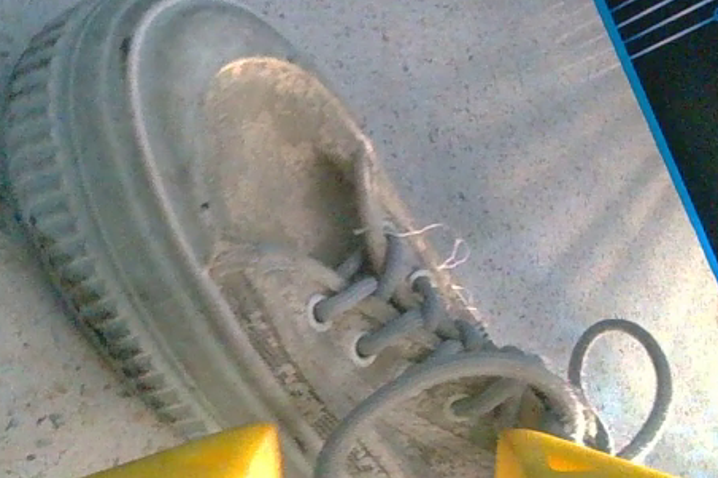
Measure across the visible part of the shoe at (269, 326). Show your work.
True size: about 8.7 cm
Opposite edges: (167, 418), (403, 206)
Size in the image = sqrt((403 - 167)^2 + (418 - 206)^2) = 317 px
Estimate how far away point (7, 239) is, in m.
0.145
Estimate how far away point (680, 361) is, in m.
0.471
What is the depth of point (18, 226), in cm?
14.8
